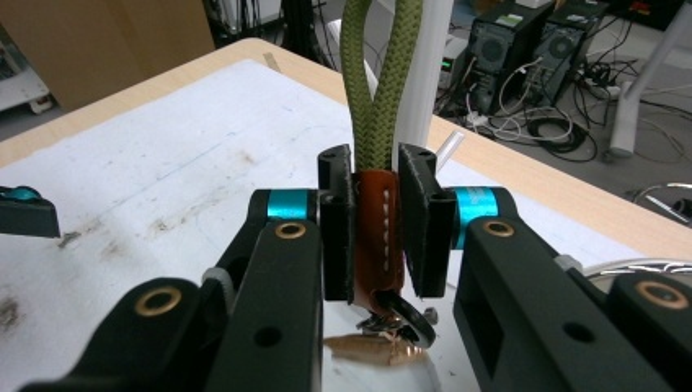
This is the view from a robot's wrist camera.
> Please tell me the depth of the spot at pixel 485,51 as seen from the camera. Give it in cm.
135.3 centimetres
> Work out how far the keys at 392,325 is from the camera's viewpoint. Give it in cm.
10.2 centimetres
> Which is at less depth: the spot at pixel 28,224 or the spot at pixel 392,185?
The spot at pixel 392,185
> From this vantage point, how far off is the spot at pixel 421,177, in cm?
9.1 centimetres
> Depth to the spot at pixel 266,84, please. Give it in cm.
44.2 centimetres
